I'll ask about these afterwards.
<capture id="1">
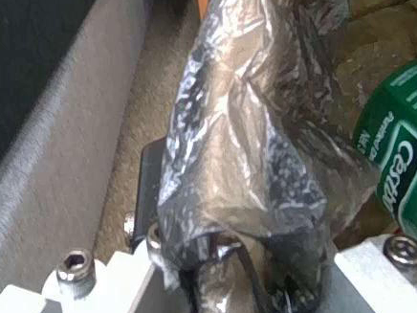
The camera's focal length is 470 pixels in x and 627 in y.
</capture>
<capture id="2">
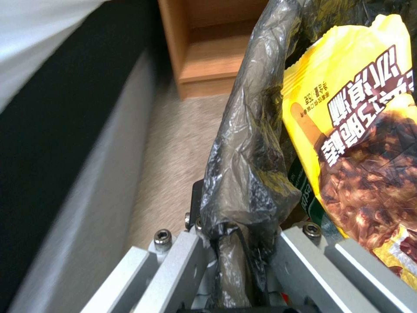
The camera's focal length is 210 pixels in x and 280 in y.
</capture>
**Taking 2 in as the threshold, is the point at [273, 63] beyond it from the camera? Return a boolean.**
True

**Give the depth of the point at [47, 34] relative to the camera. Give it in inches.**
8.2

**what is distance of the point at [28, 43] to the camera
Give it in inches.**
7.6

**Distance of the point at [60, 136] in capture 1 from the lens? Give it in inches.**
18.5

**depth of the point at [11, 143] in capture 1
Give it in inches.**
15.9

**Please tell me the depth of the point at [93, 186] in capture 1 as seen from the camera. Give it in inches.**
22.0

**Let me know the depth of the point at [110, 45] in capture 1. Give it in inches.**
23.2

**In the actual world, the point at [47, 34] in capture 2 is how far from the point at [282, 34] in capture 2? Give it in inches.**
8.8

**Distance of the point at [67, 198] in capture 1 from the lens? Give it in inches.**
19.4

